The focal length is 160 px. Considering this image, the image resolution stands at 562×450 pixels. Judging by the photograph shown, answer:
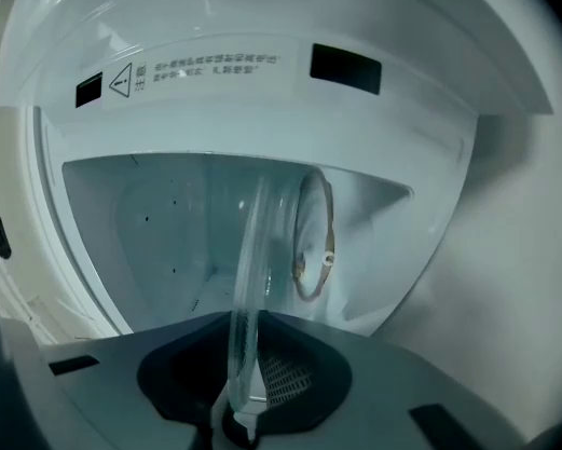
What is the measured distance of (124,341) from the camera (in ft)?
0.127

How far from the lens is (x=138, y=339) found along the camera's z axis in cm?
4.3

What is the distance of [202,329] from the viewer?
64 millimetres

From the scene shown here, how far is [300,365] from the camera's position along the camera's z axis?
6.6cm

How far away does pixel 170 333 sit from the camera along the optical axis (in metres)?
0.054
